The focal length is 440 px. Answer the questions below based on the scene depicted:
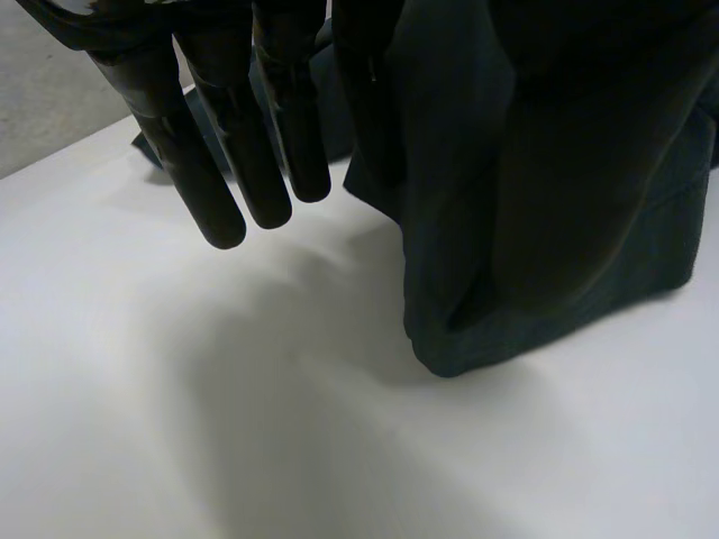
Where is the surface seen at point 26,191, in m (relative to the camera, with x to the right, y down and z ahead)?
(-0.352, -0.086, 0.460)

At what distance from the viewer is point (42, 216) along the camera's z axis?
0.419m

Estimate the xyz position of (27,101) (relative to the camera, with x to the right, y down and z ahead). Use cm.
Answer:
(-37.4, -19.3, 49.1)

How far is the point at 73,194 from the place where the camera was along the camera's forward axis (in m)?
0.441

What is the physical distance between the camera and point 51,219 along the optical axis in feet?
1.353

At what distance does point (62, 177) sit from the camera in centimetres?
47.0

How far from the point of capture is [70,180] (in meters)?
0.463

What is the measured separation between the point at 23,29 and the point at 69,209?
220mm

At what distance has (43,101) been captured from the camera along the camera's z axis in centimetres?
50.0

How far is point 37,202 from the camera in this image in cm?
43.8

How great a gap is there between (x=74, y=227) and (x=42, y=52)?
0.785 feet

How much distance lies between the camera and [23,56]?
0.476 m

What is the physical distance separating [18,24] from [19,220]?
0.729 ft

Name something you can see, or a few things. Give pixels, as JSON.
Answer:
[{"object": "cloth", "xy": [447, 225]}]
